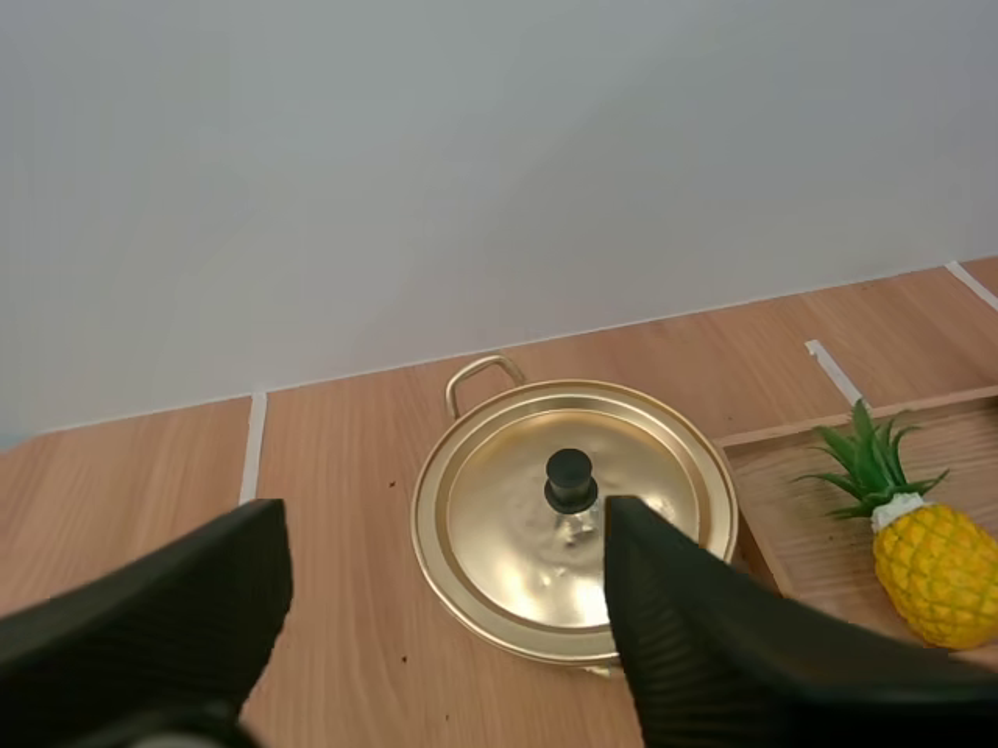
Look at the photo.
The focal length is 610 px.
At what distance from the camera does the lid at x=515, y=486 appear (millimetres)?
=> around 331 mm
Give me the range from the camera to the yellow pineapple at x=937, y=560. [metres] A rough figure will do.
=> around 0.29 m
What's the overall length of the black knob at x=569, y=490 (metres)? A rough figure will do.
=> around 0.03 m
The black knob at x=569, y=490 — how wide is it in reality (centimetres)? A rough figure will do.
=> around 2 cm
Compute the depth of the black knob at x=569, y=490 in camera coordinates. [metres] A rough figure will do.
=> around 0.30 m
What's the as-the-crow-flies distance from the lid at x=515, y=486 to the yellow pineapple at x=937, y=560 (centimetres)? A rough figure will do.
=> around 21 cm
